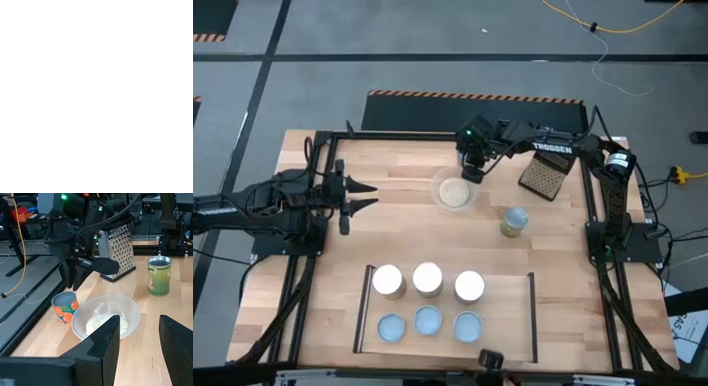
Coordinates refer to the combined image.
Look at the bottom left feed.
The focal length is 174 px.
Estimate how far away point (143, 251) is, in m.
0.761
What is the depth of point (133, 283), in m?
0.581
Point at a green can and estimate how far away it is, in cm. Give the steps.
Location: (159, 275)
Endpoints: (159, 253), (159, 295)
Size in pixels = 295 − 253 = 42 px
Physical size ≈ 12.3 cm
Distance = focal length × physical size / size in pixels = 174 × 12.3 / 42 = 51.0 cm
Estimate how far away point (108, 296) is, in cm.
46.0
